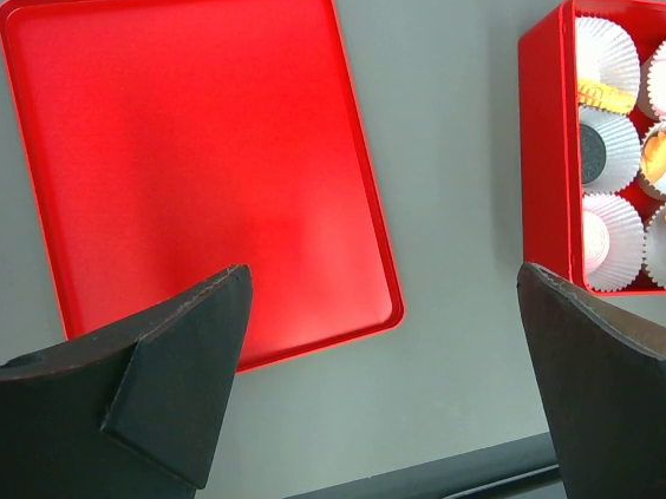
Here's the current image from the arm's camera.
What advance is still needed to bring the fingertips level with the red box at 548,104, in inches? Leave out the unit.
7.2

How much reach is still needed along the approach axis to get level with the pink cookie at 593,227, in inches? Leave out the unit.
5.3

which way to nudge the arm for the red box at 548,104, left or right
right

